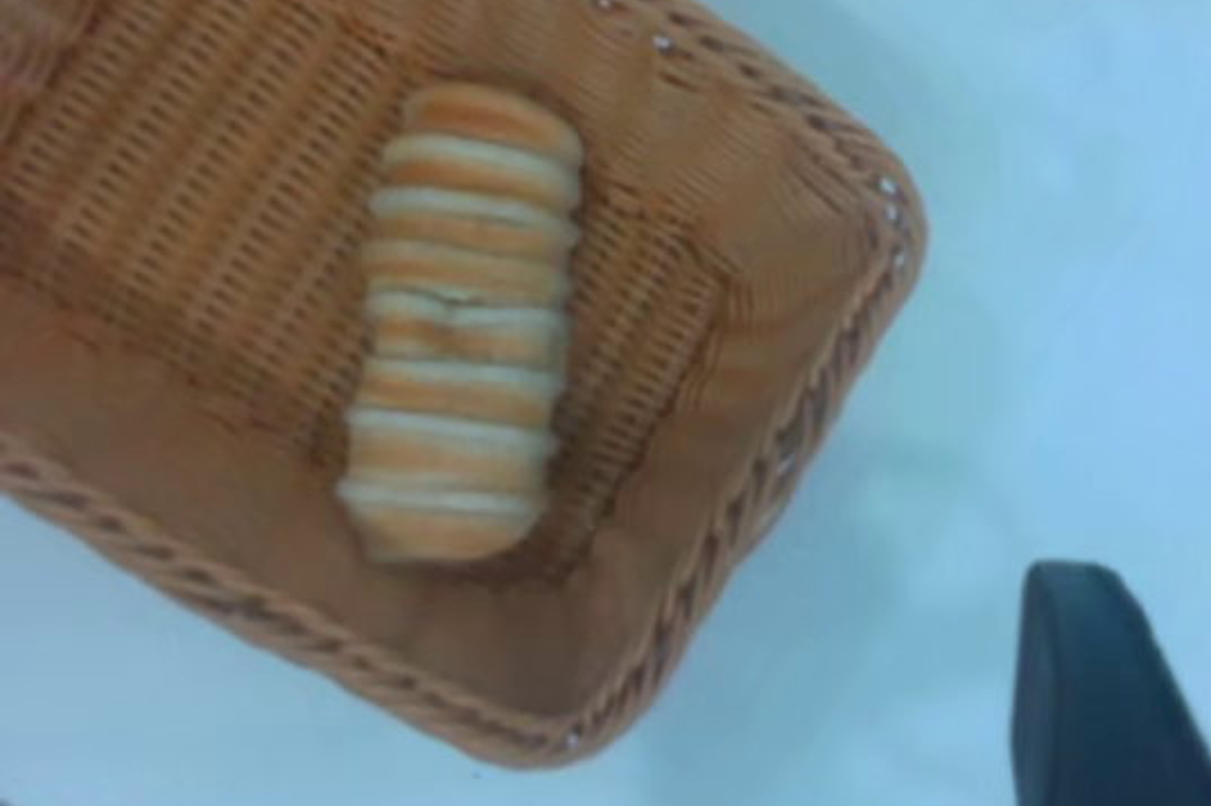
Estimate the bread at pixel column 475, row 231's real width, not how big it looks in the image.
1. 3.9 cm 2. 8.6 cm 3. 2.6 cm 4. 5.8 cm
4
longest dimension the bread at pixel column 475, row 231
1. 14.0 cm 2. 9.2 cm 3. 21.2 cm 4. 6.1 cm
1
